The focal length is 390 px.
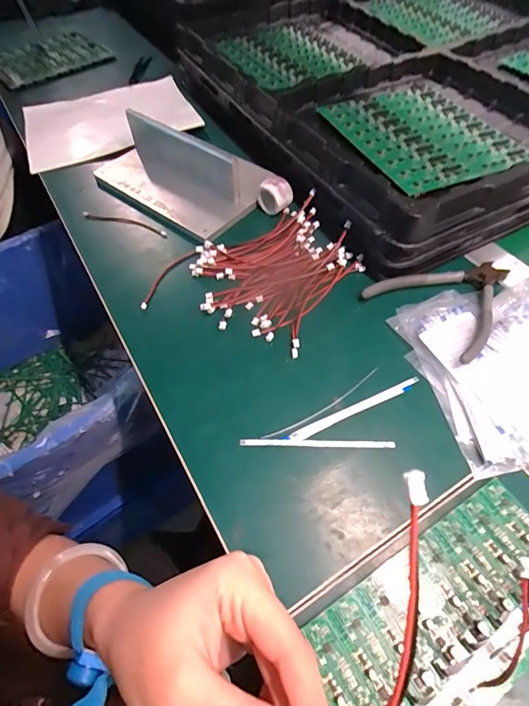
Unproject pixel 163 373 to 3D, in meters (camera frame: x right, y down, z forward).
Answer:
(-0.088, 0.018, 0.337)

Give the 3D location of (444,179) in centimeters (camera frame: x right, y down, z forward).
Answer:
(17.7, -17.2, 38.1)

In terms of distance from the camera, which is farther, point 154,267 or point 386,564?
point 154,267

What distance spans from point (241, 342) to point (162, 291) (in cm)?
10.3

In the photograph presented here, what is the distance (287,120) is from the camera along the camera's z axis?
1.403ft

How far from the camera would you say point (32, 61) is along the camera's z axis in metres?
0.68

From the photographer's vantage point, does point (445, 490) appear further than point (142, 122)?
No

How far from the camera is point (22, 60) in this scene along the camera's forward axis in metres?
0.66

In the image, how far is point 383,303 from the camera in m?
0.37

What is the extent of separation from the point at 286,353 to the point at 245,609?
0.22 metres

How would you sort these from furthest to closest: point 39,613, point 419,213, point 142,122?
point 142,122
point 419,213
point 39,613

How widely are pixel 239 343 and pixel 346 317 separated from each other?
0.341 feet

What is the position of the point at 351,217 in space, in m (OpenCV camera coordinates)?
(0.087, -0.136, 0.386)

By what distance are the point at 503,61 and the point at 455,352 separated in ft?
1.62

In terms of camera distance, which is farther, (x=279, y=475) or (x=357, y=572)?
(x=279, y=475)

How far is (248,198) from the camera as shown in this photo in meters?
0.45

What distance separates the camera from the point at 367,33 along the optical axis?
592 mm

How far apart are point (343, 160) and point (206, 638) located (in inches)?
15.06

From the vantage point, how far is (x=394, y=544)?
26.1 centimetres

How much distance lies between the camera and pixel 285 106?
445mm

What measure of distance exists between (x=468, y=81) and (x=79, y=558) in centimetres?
67.3

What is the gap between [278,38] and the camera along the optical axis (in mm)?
573

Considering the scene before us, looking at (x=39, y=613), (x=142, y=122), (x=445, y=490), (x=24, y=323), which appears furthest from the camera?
(x=24, y=323)
